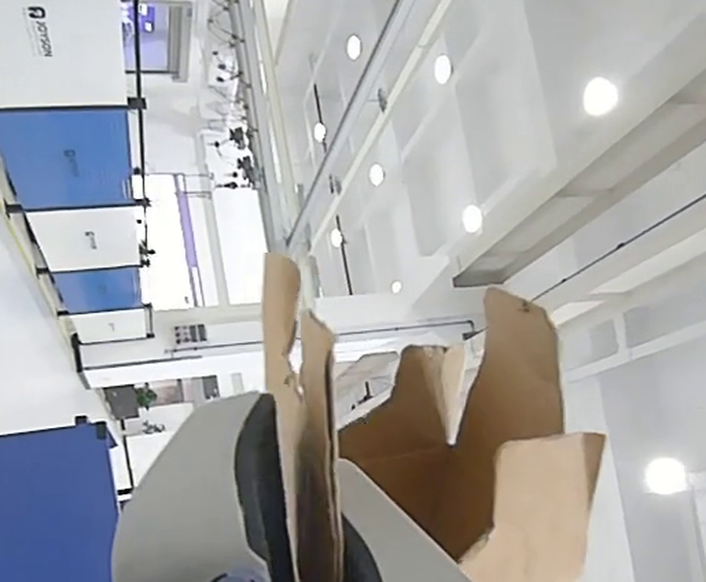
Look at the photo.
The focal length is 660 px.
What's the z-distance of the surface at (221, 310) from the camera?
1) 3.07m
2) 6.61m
2)
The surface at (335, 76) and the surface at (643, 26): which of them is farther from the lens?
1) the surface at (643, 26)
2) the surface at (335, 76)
2)
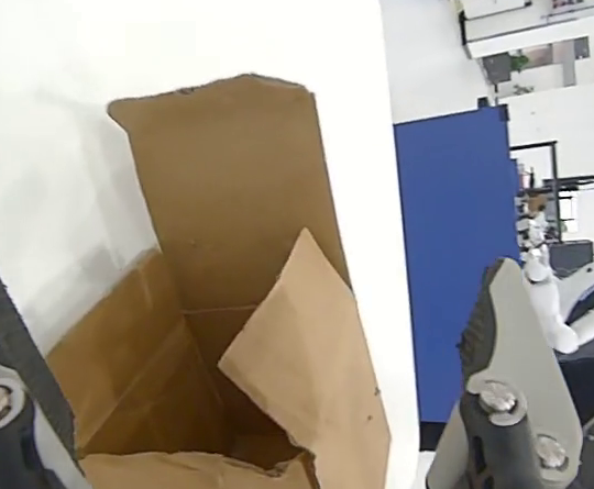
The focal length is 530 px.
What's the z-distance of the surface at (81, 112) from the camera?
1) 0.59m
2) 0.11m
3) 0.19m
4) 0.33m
3)
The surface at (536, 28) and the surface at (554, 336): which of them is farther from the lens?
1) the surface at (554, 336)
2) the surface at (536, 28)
2)
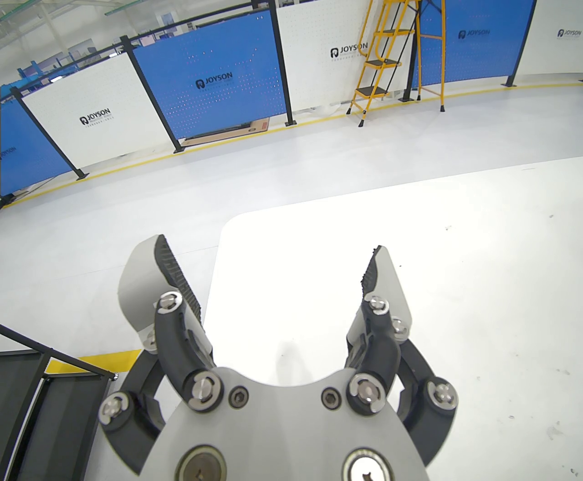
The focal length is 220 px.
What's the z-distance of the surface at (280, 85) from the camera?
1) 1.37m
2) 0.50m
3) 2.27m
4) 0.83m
3)
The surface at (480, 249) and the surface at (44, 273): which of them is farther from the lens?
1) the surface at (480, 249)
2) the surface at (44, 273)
2)
